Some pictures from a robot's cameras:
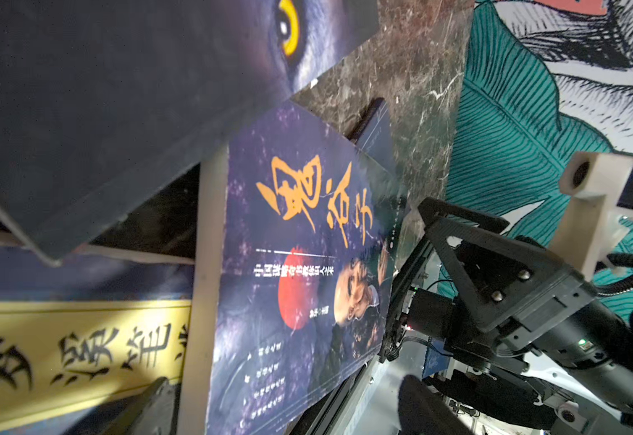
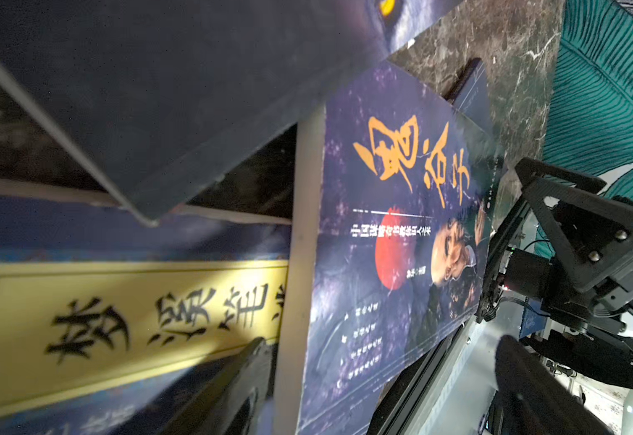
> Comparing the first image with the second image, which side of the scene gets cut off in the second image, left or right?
right
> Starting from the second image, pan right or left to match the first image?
right
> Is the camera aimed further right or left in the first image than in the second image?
right
